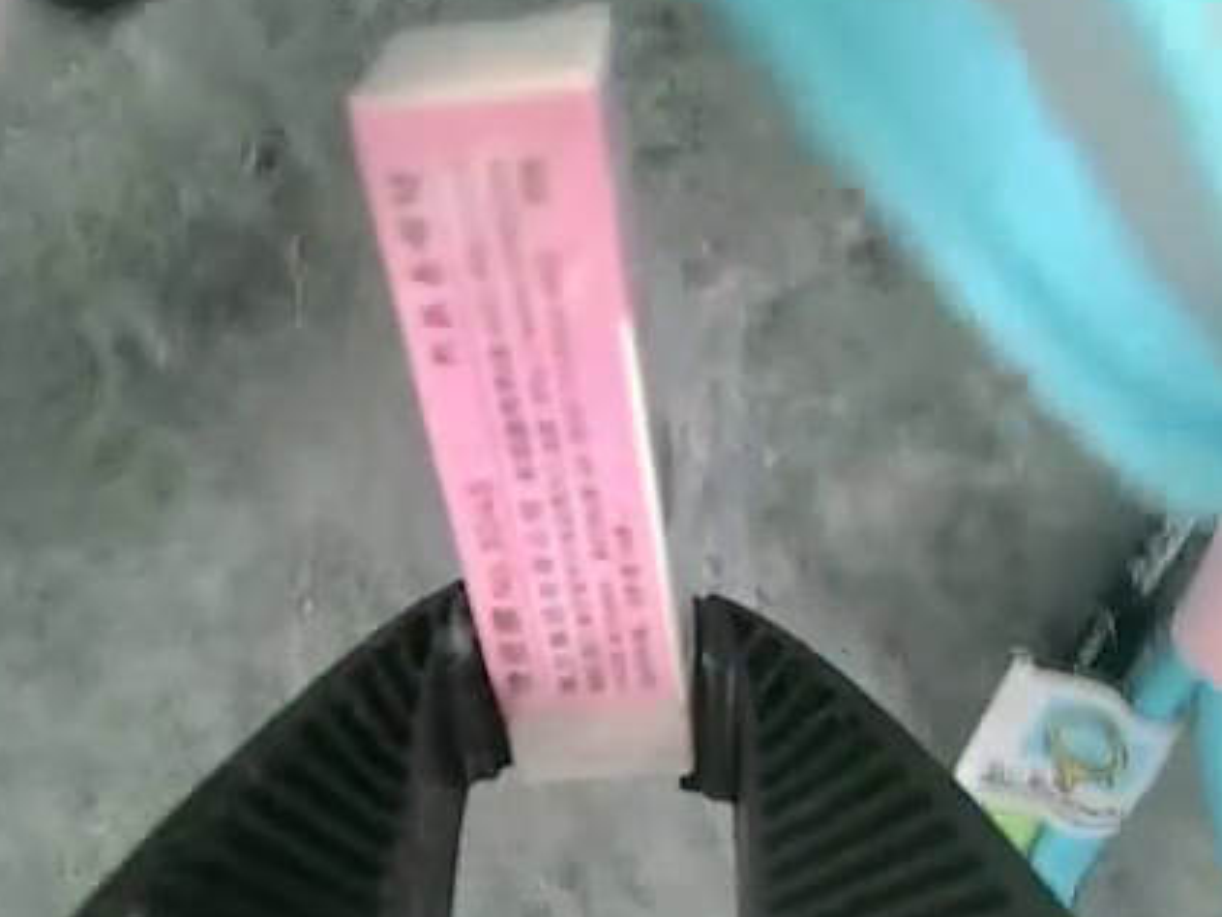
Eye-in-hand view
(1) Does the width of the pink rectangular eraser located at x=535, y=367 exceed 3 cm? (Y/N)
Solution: N
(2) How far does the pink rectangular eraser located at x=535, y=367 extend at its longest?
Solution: I make the pink rectangular eraser located at x=535, y=367 about 7.0 cm.
